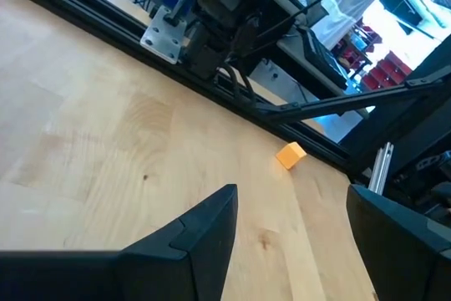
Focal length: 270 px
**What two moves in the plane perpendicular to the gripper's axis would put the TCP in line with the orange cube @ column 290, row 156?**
right 25 mm / down 89 mm

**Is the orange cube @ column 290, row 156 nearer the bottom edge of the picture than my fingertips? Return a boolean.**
false

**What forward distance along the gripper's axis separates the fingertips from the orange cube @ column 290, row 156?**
285 mm

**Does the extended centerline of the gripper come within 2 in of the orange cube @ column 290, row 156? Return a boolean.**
false

